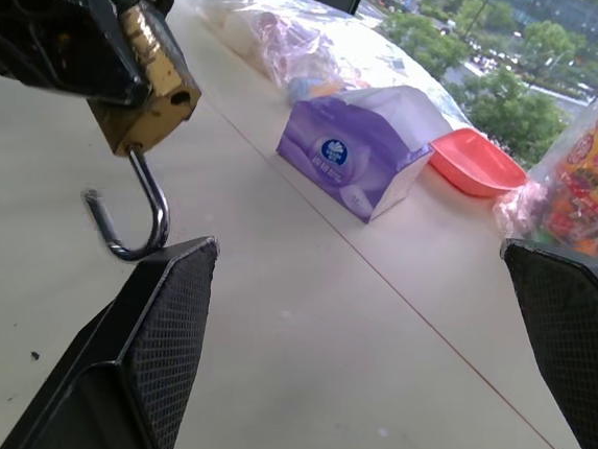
how far is it the surface at (237, 91) to the small gold-yellow brass padlock seen at (152, 77)
Report lengths in cm. Just the number.
Answer: 40.5
I need to know which of the surface at (97, 56) and the surface at (42, 354) is farther from the camera.
Answer: surface at (42, 354)
Please tell me the depth of the small gold-yellow brass padlock seen at (152, 77) as seen from the camera. Report lengths in cm. Just the number.
Answer: 9.5
State how much farther from the camera the surface at (220, 118) is than the surface at (68, 30). Report lengths in cm. Just the number.
Answer: 34.5
